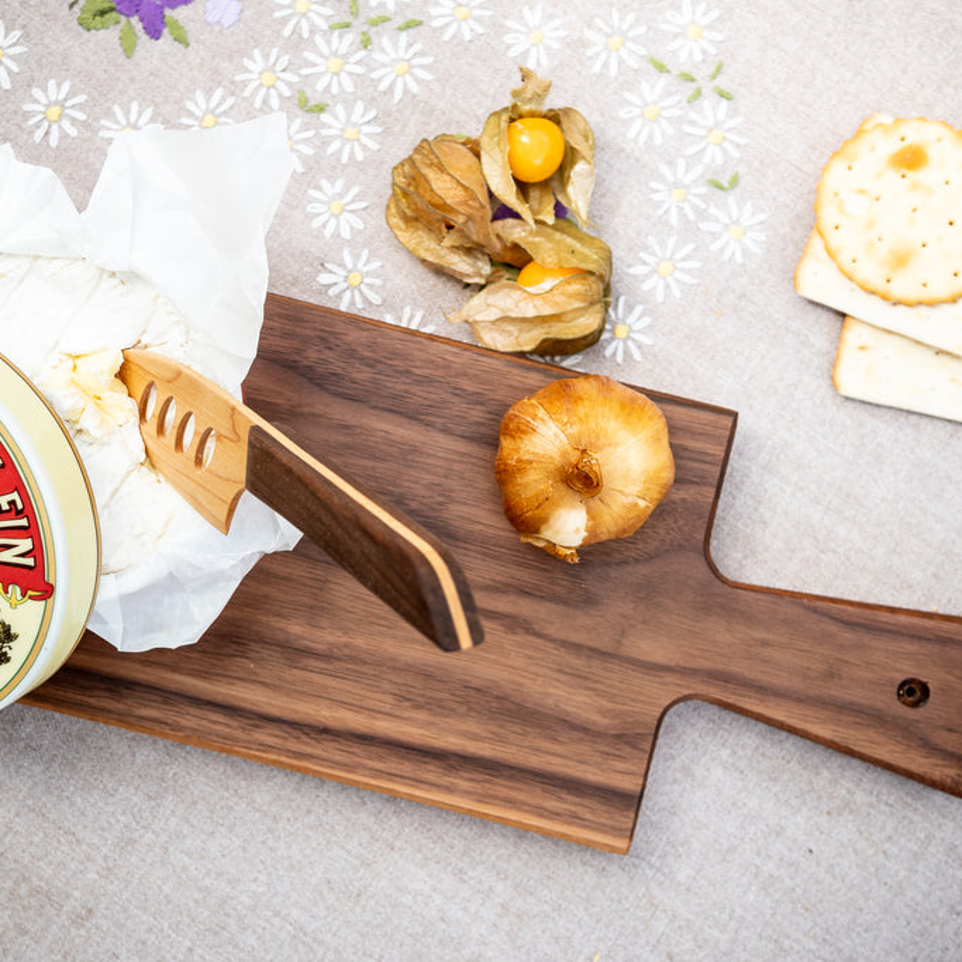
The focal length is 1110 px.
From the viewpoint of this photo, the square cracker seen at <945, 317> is 37.8 centimeters away.
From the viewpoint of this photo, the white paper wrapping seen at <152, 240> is 32.6 centimeters away.
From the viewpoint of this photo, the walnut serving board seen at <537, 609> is 35.0 centimeters away.
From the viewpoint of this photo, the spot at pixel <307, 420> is 34.9 centimeters away.
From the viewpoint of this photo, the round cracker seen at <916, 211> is 37.9 centimeters away.
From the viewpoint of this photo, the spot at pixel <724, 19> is 39.4 centimeters away.
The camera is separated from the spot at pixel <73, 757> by 38.5 centimeters.
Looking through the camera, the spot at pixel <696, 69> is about 39.4 centimeters away.
